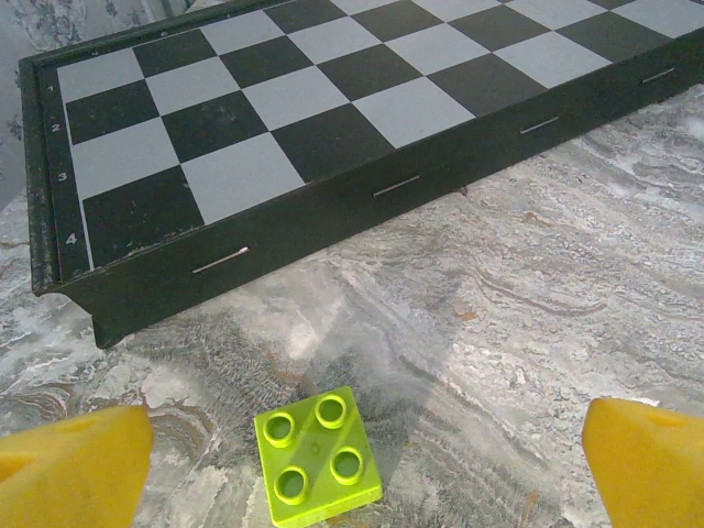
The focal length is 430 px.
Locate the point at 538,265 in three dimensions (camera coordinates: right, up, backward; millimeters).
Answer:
(78, 0, -185)

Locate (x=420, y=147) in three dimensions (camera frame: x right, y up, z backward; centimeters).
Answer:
(2.6, 4.9, -18.0)

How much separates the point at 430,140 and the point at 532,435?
0.12m

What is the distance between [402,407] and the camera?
0.501 ft

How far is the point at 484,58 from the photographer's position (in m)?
0.21

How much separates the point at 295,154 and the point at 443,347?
9.8 cm

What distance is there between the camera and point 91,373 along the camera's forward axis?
16.8 cm

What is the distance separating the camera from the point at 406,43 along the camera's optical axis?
0.23m

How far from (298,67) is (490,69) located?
0.10 metres

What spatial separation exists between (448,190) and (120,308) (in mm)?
153

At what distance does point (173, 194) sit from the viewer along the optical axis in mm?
169

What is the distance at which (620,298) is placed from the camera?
0.17 metres

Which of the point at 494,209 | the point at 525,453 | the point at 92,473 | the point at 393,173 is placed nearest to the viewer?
the point at 92,473

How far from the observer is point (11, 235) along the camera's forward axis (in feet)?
0.71

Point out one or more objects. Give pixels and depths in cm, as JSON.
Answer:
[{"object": "black-and-white checkerboard", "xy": [330, 99], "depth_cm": 20.1}, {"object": "lime-green brick", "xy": [319, 459], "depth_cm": 12.4}]

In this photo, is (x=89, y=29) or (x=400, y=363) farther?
(x=89, y=29)

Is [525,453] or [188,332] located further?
[188,332]

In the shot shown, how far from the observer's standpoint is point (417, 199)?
0.20 m
